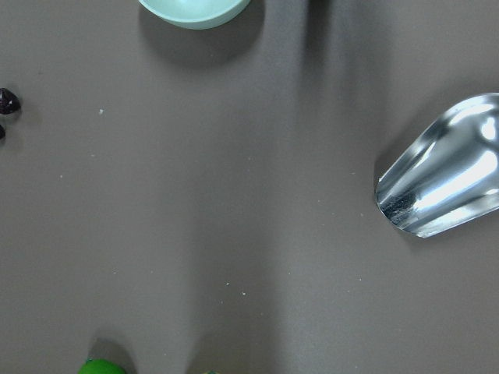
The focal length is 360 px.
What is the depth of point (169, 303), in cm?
37.8
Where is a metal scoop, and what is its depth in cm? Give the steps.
Position in the image: (442, 183)
Edges: (429, 126), (467, 221)
Apparent size = sqrt((467 - 429)**2 + (221 - 126)**2) = 102 px
True size ~ 9.5 cm
Distance from the camera = focal length * true size / apparent size = 360 * 9.5 / 102 = 33.5 cm
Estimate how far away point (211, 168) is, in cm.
37.6
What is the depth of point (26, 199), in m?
0.400
